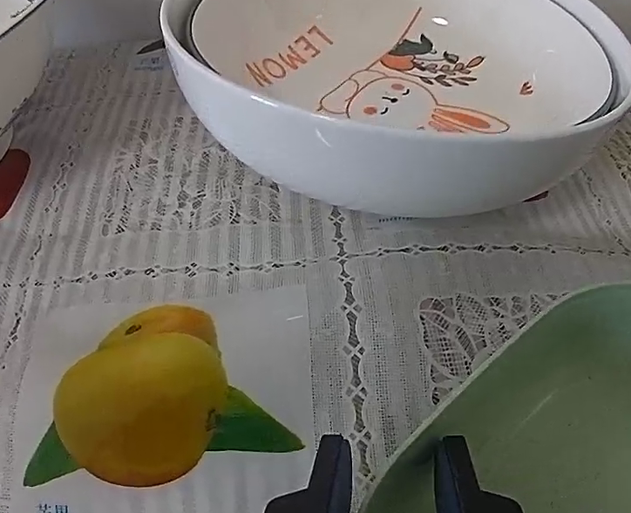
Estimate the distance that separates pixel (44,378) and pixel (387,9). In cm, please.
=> The distance is about 24.3 cm.
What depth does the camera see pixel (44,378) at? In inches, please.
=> Pixel (44,378) sits about 6.5 in away.
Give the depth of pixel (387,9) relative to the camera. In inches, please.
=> Pixel (387,9) sits about 10.7 in away.
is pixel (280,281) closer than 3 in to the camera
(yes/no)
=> No
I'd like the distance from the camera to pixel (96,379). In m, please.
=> About 0.161 m from the camera.
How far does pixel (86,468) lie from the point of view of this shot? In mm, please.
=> Roughly 146 mm from the viewpoint.
